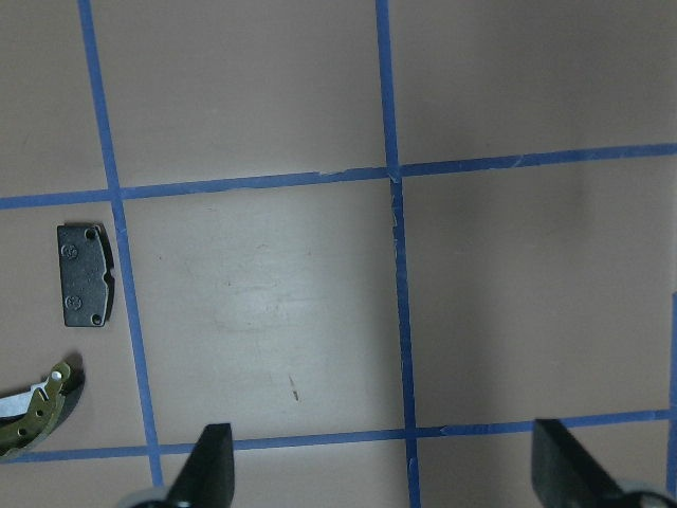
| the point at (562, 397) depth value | 44.7 cm |
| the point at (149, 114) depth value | 41.3 cm |
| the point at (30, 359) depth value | 45.0 cm |
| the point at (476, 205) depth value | 42.0 cm |
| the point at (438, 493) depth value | 46.6 cm |
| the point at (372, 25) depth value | 39.8 cm |
